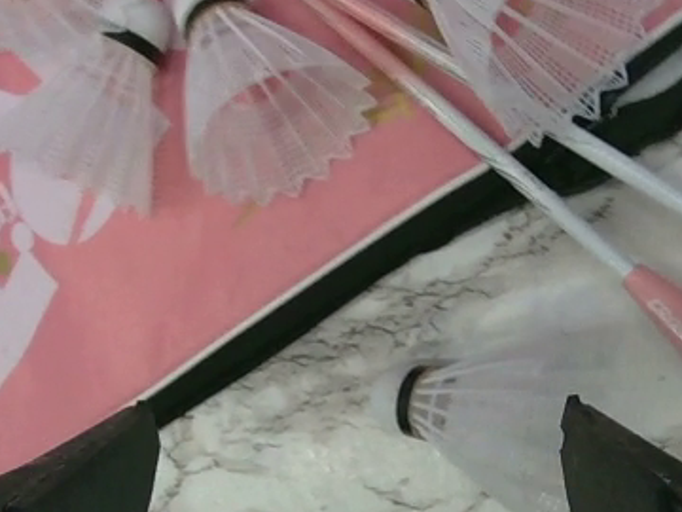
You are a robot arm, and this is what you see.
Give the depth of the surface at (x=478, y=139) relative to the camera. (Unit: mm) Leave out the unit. 243
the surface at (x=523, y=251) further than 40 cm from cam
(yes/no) no
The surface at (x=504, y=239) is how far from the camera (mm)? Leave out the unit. 261
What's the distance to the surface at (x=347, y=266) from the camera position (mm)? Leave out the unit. 275
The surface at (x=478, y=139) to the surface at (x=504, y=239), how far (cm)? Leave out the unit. 3.9
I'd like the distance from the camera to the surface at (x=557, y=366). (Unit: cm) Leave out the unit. 25.6
